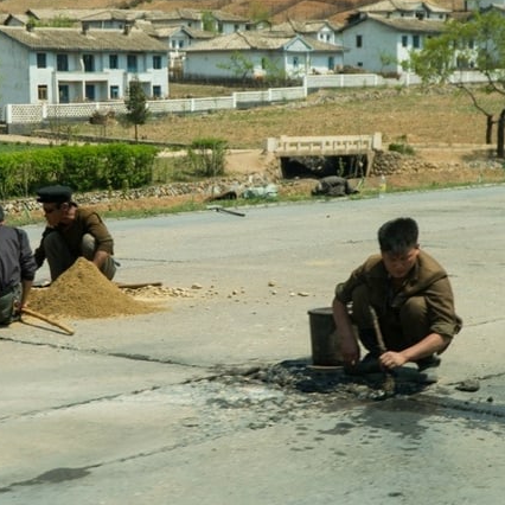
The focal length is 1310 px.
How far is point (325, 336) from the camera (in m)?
8.62
